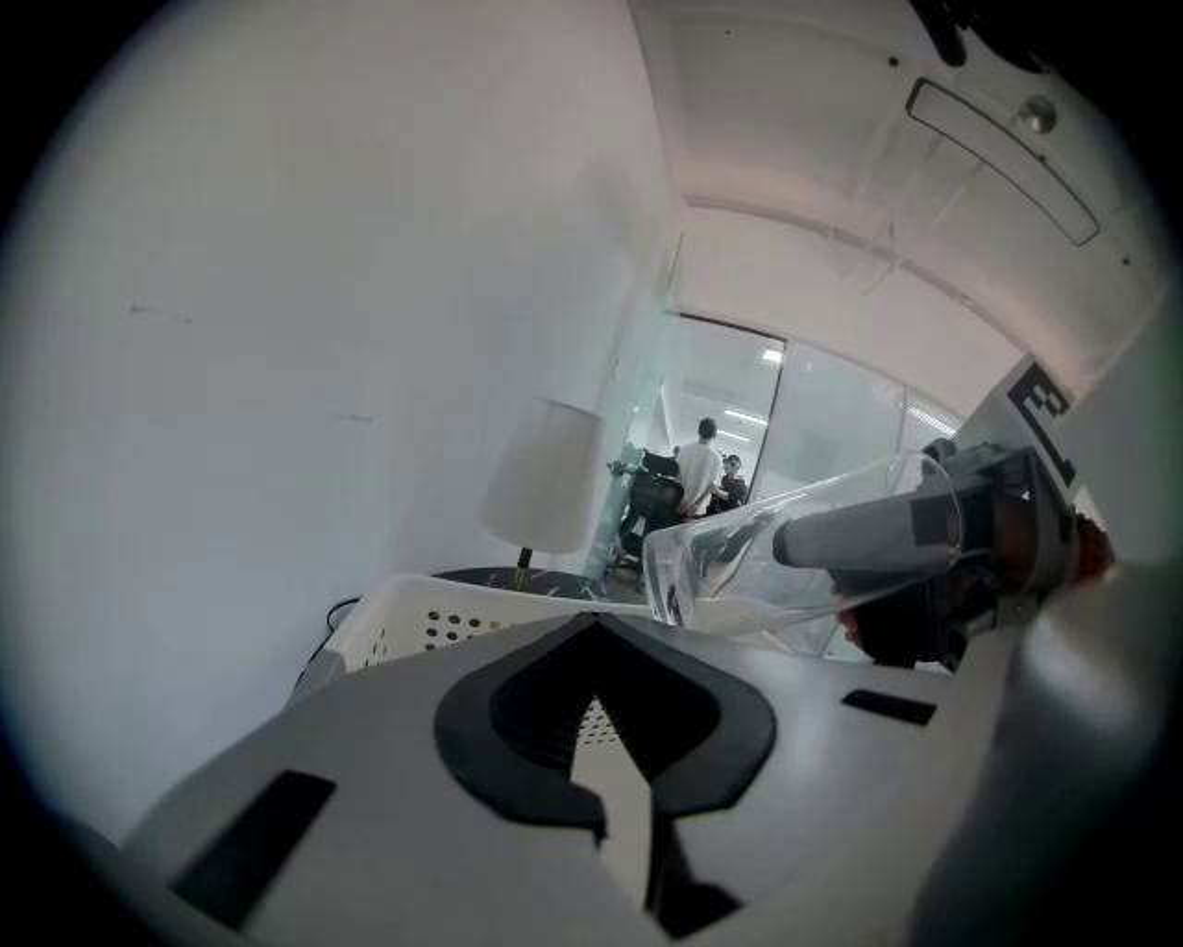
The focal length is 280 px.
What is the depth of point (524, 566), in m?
0.388
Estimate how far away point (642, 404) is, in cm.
176.3
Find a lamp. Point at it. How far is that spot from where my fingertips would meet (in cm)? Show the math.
Where the fingertips would meet: pixel (610, 606), depth ≈ 11.0 cm
Lamp: pixel (544, 481), depth ≈ 31.3 cm
Forward = object depth - fingertip depth = 31.3 - 11.0 = 20.3 cm
Right of the fingertips ≈ -6.1 cm
Down from the fingertips ≈ -4.9 cm
Straight-line distance = √(forward² + right² + down²) = √(20.3² + (-6.1)² + (-4.9)²) = 21.8 cm
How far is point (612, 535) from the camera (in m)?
2.082
